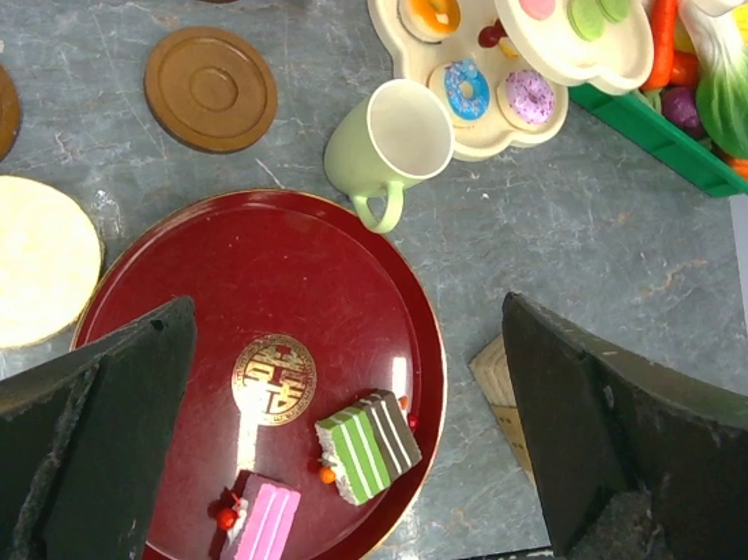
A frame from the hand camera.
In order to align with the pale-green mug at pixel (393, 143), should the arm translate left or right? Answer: Right
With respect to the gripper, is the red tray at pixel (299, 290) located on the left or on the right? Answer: Left
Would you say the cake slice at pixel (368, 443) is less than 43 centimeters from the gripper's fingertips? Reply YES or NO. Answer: YES
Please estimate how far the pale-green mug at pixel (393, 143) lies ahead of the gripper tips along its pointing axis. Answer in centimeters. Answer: 28.2 centimeters
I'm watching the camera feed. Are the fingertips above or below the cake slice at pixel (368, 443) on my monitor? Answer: Above
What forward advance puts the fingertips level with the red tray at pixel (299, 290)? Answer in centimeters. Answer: 17.6 centimeters
